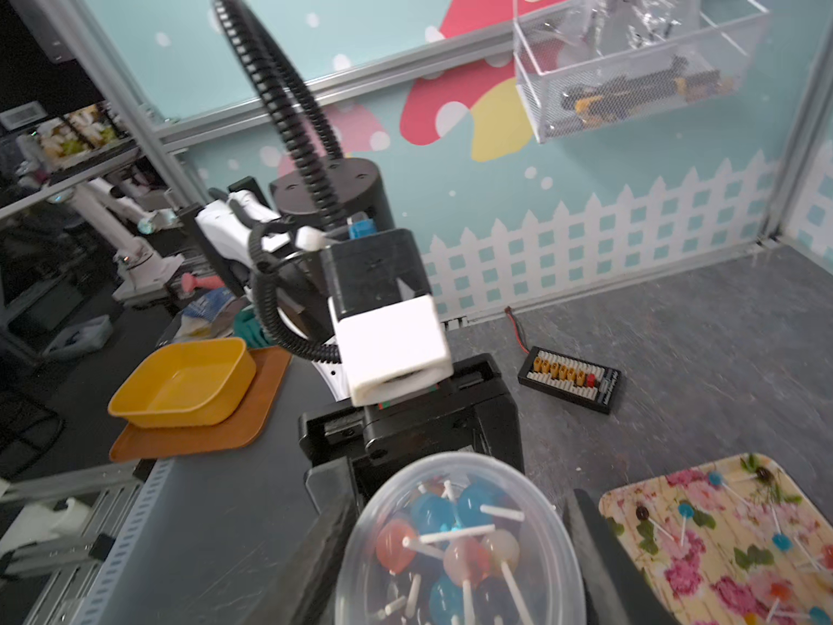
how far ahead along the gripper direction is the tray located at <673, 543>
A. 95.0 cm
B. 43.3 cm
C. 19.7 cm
C
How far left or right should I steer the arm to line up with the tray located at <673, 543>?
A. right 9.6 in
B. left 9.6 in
A
